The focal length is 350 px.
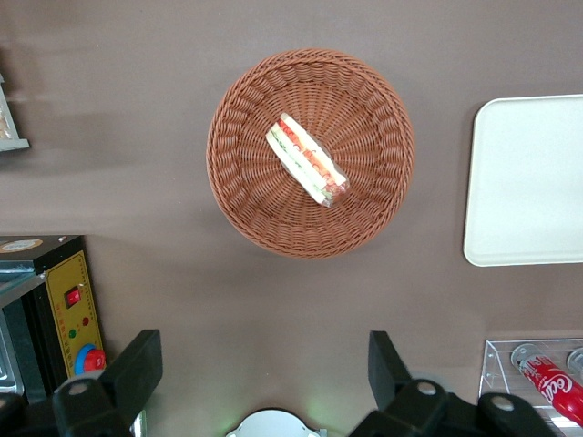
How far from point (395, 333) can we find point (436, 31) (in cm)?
49.1

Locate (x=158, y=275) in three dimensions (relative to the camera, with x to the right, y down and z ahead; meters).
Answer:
(-0.236, 0.090, 0.611)

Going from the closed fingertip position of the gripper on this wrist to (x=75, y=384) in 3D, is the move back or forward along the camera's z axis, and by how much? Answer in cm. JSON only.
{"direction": "back", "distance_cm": 5.9}

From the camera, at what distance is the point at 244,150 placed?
0.54 metres

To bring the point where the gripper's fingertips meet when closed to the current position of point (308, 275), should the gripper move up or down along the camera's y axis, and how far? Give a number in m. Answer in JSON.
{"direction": "down", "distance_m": 0.037}

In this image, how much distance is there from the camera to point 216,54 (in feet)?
1.68

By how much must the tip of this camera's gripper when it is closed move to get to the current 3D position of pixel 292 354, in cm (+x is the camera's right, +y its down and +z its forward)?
(1.0, 19.0, 48.6)

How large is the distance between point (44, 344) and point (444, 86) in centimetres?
68.8

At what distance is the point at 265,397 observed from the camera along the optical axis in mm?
677

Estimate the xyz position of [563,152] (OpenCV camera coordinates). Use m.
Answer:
(0.415, -0.109, 0.541)

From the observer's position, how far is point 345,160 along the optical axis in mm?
537

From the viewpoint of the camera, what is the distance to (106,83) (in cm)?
52.7

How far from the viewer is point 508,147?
21.24 inches

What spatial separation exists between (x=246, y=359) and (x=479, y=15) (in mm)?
667

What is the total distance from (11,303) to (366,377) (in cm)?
57.6

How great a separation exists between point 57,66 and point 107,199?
206 mm

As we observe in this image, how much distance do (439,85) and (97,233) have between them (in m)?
0.59

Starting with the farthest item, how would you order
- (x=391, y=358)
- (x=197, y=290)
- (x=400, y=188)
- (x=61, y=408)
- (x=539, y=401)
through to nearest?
(x=539, y=401), (x=197, y=290), (x=400, y=188), (x=391, y=358), (x=61, y=408)

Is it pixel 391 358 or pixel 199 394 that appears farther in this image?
pixel 199 394

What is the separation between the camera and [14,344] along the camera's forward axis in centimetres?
48.4

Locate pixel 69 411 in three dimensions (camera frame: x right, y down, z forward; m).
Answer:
(-0.060, 0.051, 0.094)

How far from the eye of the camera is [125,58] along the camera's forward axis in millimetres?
517

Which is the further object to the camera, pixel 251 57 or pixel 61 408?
pixel 251 57

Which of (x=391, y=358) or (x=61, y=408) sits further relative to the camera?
(x=391, y=358)

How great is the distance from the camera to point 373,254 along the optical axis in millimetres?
593

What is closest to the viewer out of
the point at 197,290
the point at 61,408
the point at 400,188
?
the point at 61,408

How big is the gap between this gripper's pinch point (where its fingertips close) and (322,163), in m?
0.32
